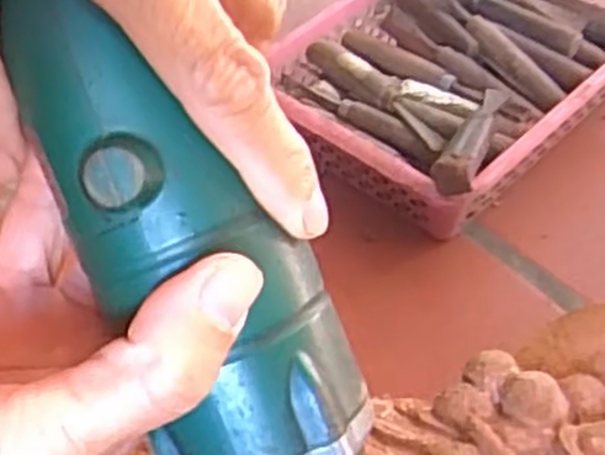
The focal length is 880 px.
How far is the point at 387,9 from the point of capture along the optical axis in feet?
2.555

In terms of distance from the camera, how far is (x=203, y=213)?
0.620ft

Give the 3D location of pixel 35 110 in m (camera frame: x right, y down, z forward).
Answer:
(-0.059, -0.026, 0.190)

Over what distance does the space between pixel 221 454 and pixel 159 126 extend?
73 millimetres

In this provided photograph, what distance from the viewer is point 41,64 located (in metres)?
0.185

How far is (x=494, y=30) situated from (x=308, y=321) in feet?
1.941

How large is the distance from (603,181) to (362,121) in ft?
0.681

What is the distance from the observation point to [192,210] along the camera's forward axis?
188mm

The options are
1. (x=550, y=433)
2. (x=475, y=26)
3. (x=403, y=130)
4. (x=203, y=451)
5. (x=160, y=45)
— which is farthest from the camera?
(x=475, y=26)

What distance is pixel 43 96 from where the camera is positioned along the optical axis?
18.8cm

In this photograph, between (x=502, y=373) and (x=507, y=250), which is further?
(x=507, y=250)

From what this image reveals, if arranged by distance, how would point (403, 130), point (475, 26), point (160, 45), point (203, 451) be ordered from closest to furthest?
1. point (160, 45)
2. point (203, 451)
3. point (403, 130)
4. point (475, 26)

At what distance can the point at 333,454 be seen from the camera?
0.643 ft

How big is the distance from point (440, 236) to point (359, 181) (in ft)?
0.272

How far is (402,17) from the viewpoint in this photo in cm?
76.5

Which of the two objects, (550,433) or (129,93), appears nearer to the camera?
(129,93)

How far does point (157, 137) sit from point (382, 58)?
59.7cm

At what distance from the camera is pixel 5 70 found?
0.189m

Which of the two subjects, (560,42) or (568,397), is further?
(560,42)

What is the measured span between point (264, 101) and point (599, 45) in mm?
641

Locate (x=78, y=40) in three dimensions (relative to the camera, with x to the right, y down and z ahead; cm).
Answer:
(-4.6, -3.9, 17.8)

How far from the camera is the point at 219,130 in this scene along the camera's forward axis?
0.179 m

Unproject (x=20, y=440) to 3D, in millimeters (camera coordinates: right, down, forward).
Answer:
(-55, 42, 170)
